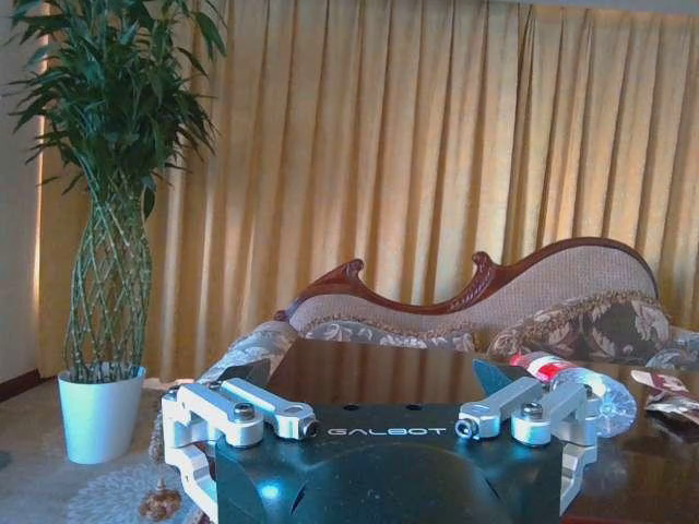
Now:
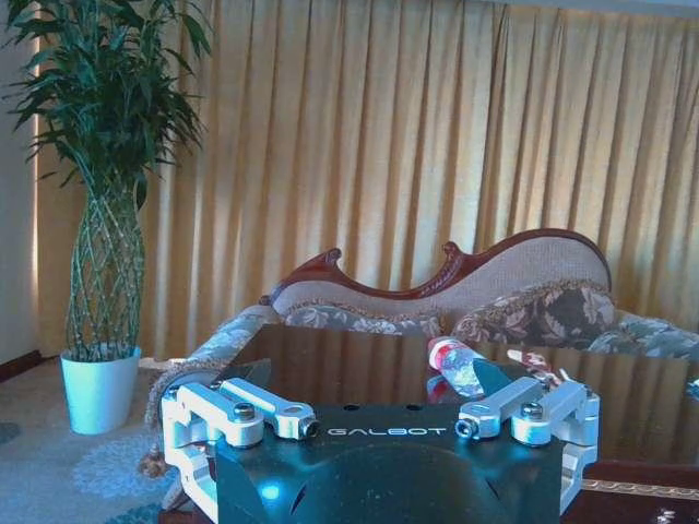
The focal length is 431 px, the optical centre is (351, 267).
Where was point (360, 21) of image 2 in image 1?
[380, 23]
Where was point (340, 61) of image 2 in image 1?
[358, 65]
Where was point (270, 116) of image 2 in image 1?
[285, 122]
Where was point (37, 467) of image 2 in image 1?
[27, 503]
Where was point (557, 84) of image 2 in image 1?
[587, 87]
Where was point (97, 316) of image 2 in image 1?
[99, 332]
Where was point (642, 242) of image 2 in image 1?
[682, 253]
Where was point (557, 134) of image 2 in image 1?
[588, 139]
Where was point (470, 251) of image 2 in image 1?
[499, 263]
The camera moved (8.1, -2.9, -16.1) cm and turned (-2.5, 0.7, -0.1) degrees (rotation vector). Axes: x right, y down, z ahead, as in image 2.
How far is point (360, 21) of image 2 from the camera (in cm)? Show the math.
In image 1: (380, 23)
Lens distortion: small
Corrected for the turn = (380, 23) rotated by (2.5, -0.7, 0.1) degrees = (376, -2)
Shift in y = -2 - 21 = -23 px
Pixels from centre = -2 - 267 = -269 px
Depth = (focal length * move down - pixels from centre * move ahead) / shift = (431 * (-2.9) - (-269) * (-16.1)) / (-23) = (-1249.9 - 4330.9) / (-23) = -5580.8 / (-23) = 242.6 cm
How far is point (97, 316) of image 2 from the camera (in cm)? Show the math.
In image 1: (99, 332)
Lens distortion: small
Corrected for the turn = (99, 332) rotated by (2.5, -0.7, 0.1) degrees = (93, 313)
Shift in x = 93 - 97 = -4 px, too small to triangulate
Depth ≈ 204.4 cm
